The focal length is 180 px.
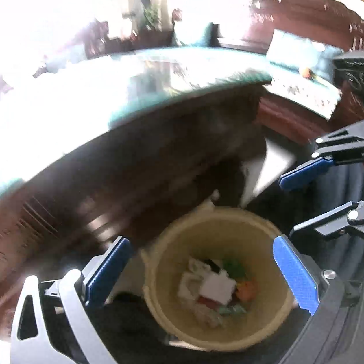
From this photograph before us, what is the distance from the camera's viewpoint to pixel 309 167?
0.131 m

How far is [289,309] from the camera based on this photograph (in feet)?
0.694

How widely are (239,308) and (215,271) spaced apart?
0.138 metres

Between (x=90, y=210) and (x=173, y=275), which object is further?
(x=173, y=275)

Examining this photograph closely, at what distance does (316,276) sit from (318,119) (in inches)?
29.87

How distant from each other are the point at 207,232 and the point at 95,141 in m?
0.328

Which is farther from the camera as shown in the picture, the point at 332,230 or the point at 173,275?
the point at 173,275

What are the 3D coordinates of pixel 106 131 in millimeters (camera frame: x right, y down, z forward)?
(-80, -54, 172)

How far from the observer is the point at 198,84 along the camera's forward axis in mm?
229

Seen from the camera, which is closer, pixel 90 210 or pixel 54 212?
pixel 54 212

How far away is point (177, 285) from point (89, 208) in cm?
34.3

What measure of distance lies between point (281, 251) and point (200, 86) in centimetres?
22.4

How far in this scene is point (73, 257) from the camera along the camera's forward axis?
0.247 m

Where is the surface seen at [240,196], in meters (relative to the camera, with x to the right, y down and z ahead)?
(0.178, 0.043, 0.517)

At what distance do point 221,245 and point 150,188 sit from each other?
28.1 centimetres

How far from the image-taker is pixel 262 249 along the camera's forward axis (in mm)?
365

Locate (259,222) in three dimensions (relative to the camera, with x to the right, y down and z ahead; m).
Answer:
(0.160, 0.083, 0.340)

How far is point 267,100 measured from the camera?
70.2cm

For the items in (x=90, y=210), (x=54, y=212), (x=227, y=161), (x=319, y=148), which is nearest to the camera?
(x=319, y=148)

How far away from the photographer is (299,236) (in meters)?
0.097

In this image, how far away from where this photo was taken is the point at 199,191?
14.88 inches

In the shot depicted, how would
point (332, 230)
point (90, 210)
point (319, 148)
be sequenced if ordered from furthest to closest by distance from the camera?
point (90, 210) > point (319, 148) > point (332, 230)

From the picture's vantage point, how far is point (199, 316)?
38.2 cm
